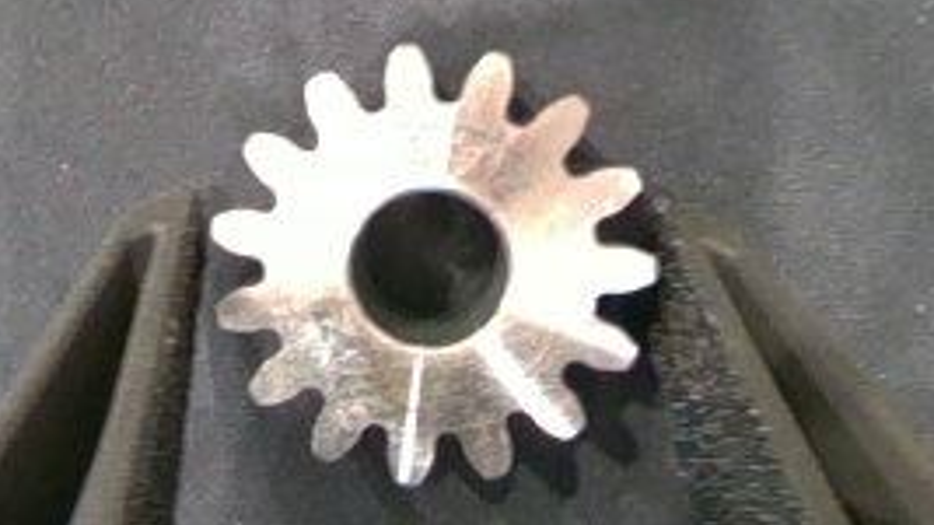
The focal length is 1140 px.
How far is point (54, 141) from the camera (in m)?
0.134
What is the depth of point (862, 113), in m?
0.126
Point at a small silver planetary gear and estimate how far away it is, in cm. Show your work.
Pixel: (400, 341)
Edges: (417, 49), (449, 433)
Span in the image = sqrt((449 - 417)^2 + (433 - 49)^2) = 385 px
Real span: about 3.8 cm
Distance from the camera = focal length * real span / span in the image = 1140 * 3.8 / 385 = 11.3 cm
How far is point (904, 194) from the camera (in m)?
0.127
